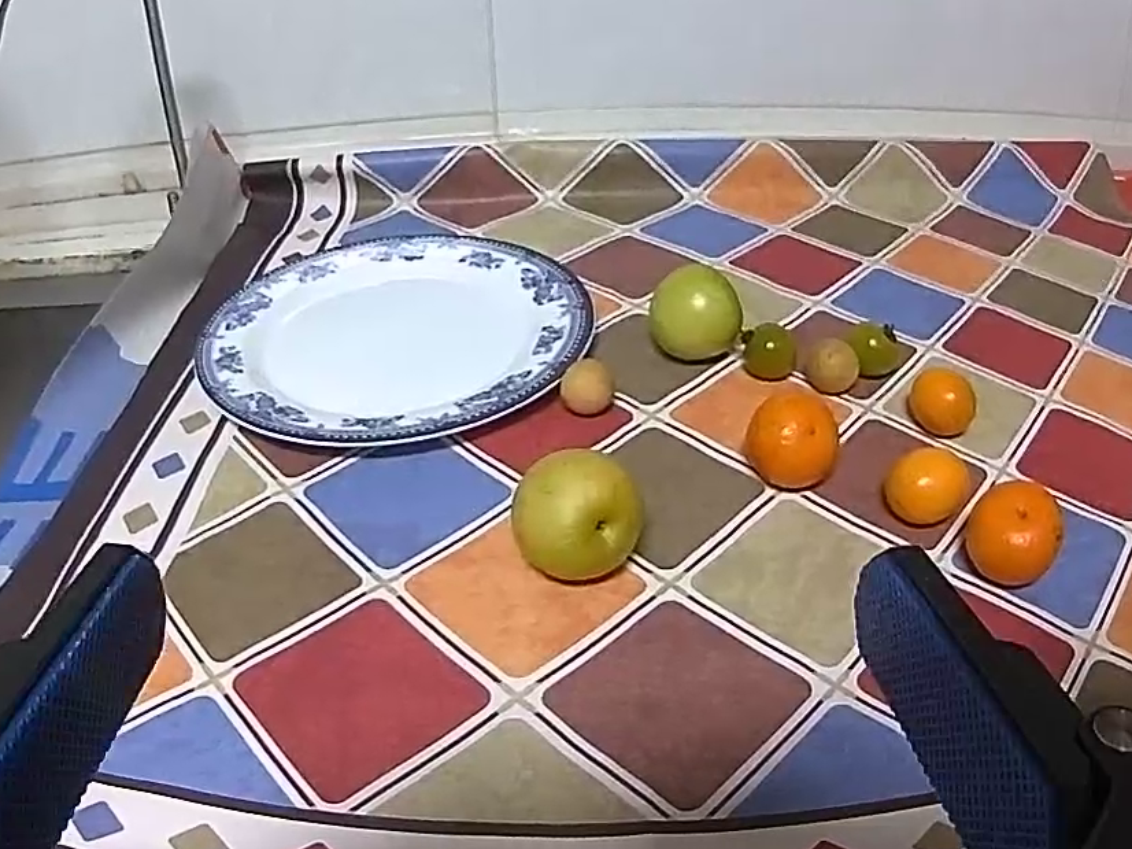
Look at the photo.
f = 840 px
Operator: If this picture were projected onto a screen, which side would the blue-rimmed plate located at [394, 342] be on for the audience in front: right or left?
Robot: Left.
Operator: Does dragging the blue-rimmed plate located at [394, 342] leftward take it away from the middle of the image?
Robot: Yes.
